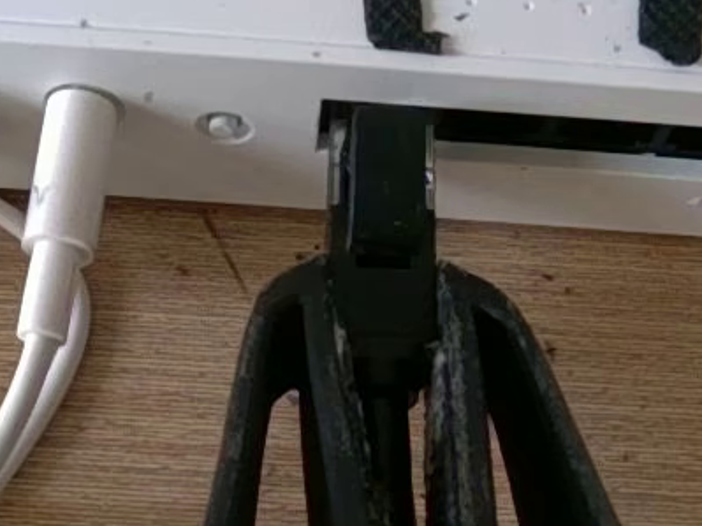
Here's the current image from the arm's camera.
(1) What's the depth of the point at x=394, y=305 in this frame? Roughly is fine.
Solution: 0.12 m
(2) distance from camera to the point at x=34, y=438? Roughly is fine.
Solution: 0.14 m
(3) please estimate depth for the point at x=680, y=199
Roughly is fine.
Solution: 0.15 m
